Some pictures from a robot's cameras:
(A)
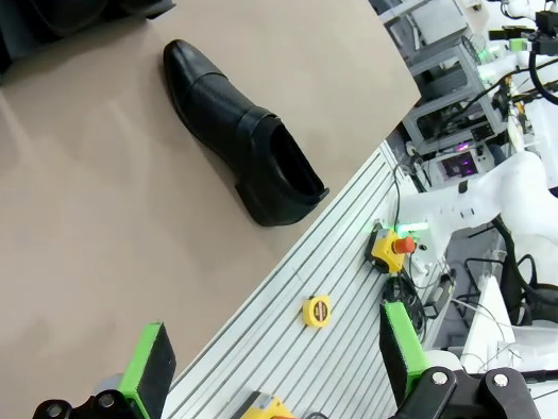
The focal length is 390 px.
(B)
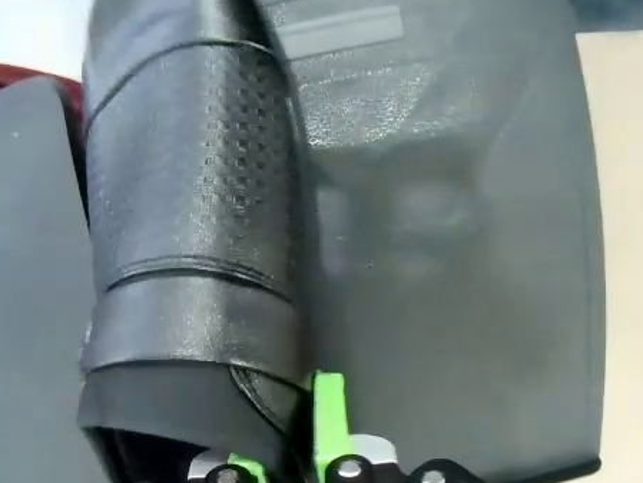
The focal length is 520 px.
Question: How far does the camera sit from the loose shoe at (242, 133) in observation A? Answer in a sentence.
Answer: That's 42.4cm.

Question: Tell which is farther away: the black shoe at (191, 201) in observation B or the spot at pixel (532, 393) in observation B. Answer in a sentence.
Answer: The spot at pixel (532, 393) in observation B is deeper.

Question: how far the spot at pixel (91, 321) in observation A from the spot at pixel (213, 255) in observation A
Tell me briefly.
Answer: Around 16.4cm.

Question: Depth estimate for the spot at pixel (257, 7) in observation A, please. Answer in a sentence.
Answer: I'd estimate 60.4cm.

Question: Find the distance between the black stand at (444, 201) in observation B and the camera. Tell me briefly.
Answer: 20.7cm, roughly.

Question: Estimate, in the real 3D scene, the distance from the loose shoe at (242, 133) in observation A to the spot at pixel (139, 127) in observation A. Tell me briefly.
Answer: Around 12.0cm, point to point.

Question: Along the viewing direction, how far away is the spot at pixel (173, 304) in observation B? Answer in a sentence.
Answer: I'd say 11.5cm.

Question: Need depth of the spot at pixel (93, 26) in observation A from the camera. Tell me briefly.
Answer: Roughly 33.5cm.

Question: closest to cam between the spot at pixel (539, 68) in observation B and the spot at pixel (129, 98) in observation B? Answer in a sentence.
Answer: Pretty sure it's the spot at pixel (129, 98) in observation B.

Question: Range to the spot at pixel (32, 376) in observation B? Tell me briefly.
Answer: 23.1cm.

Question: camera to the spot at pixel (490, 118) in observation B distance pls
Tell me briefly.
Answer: Depth: 19.9cm.

